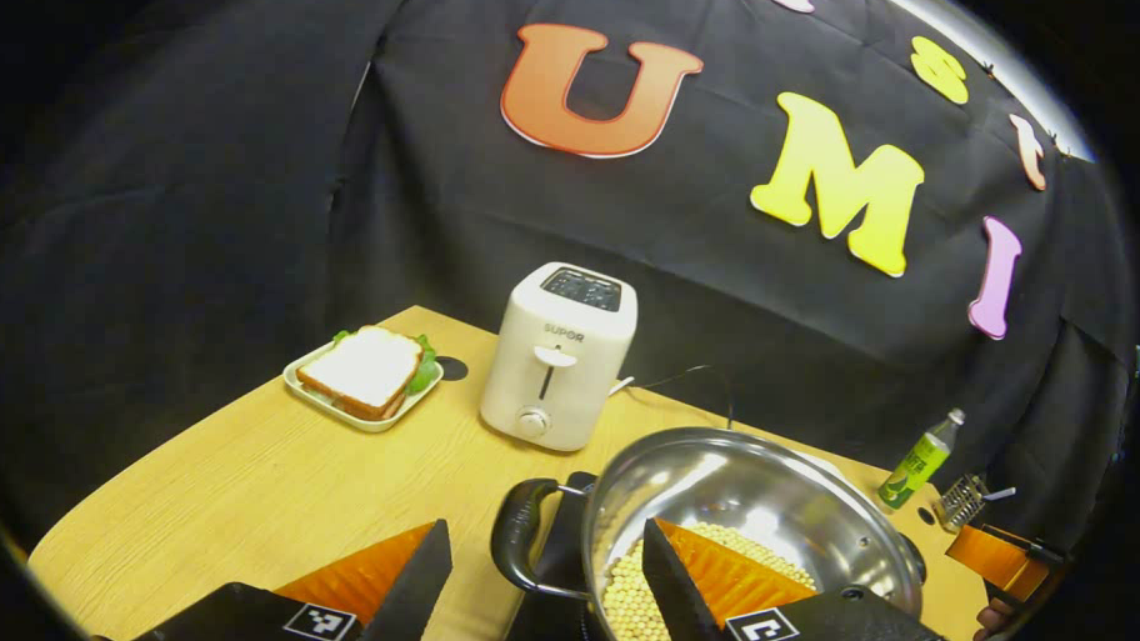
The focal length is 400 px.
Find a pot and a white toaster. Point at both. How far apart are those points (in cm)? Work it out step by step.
Pot: at (718, 476), depth: about 26.9 cm
White toaster: at (568, 326), depth: about 32.5 cm
Gap across the image: about 17.0 cm
Depth gap = 32.5 - 26.9 = 5.6 cm
Total distance = sqrt(gap across the image^2 + depth gap^2) = sqrt(17.0^2 + 5.6^2) = 17.9 cm
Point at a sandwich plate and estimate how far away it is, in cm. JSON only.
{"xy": [311, 395], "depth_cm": 30.6}
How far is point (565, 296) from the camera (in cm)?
36.4
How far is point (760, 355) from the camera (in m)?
0.624
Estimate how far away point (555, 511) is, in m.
0.269
